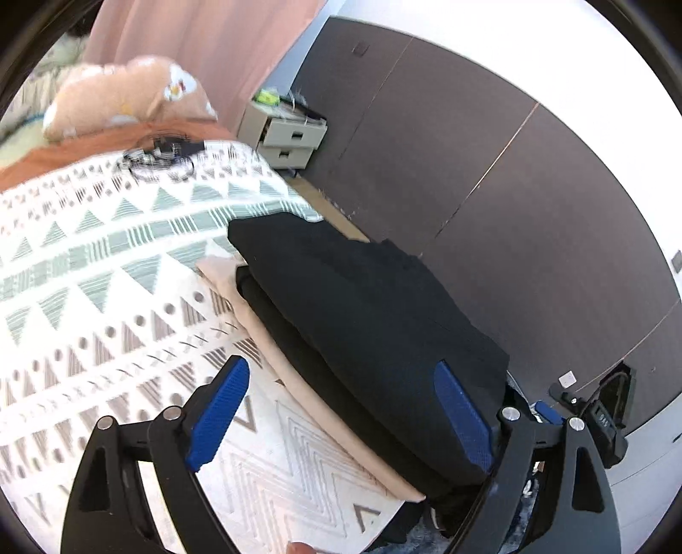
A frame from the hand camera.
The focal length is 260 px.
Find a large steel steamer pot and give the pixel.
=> Not visible.
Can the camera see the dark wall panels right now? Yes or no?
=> Yes.
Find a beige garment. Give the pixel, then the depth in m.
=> <278, 359>, 0.295 m
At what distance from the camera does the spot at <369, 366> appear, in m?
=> About 0.221 m.
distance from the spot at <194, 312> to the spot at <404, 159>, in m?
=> About 1.198 m.
